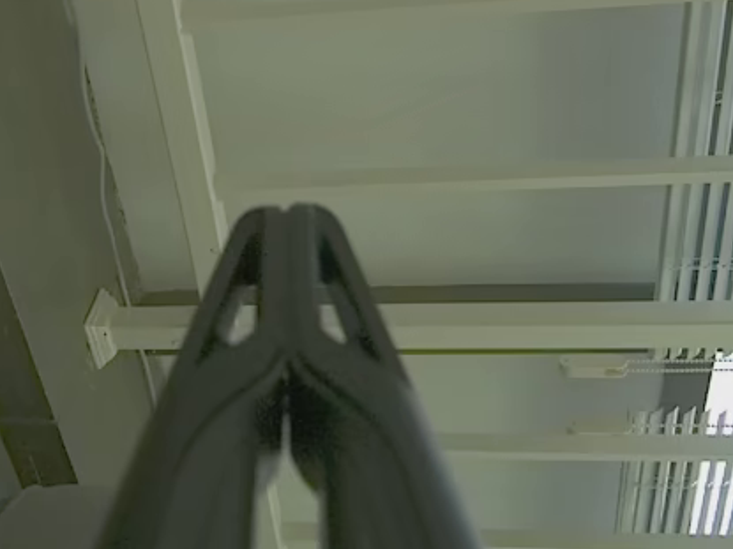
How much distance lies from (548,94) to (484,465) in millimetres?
504

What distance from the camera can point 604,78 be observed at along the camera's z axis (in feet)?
3.448

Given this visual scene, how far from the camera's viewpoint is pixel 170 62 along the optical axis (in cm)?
79.7

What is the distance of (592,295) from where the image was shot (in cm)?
116.8

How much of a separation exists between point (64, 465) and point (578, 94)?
0.746 meters

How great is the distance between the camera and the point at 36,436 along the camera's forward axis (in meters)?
0.939

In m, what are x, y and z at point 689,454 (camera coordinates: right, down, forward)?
(0.398, 0.221, 1.156)

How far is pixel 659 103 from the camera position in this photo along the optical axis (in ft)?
3.497

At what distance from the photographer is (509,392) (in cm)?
117.7

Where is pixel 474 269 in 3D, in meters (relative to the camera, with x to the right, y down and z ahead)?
(0.140, -0.009, 1.174)

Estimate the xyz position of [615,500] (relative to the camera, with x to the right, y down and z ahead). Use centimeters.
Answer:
(33.4, 30.5, 126.0)

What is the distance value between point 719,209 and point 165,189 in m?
0.667

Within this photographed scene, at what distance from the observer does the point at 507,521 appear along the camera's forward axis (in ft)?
4.255

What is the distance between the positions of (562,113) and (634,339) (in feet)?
0.931

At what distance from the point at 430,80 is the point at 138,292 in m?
0.484

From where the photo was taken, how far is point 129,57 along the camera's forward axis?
100.5 cm

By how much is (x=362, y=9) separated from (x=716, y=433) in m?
0.740

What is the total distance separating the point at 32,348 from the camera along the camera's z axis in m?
0.866
